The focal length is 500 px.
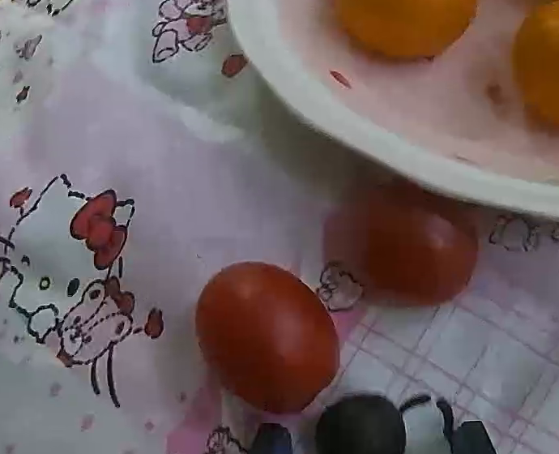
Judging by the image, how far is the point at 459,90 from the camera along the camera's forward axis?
14.8cm

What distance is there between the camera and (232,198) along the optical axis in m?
0.15

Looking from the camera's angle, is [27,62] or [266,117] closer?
[266,117]

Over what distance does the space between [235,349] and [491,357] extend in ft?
0.21

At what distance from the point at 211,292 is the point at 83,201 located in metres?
0.07

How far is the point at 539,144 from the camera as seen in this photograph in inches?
5.26

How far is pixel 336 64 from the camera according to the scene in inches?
5.99

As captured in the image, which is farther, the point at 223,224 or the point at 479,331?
the point at 223,224

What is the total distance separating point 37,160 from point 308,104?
4.02 inches

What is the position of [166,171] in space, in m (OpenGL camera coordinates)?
(-0.036, 0.018, -0.156)

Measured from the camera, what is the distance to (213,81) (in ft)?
0.55

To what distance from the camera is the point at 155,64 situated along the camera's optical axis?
0.17 m

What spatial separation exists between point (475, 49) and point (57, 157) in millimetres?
147

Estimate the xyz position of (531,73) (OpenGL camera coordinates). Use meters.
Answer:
(0.069, 0.047, -0.126)

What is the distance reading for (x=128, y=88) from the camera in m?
0.17

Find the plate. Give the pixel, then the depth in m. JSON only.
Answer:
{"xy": [296, 64], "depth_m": 0.139}

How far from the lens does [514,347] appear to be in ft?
0.37

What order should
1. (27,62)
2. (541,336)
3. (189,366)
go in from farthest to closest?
(27,62) > (189,366) > (541,336)
